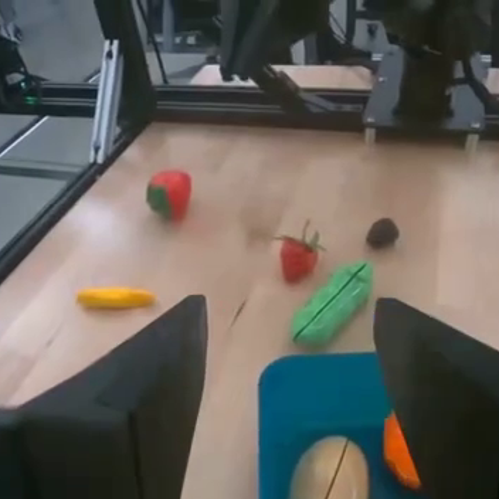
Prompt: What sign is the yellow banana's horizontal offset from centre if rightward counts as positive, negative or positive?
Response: negative

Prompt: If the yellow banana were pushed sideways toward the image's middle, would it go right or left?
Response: right

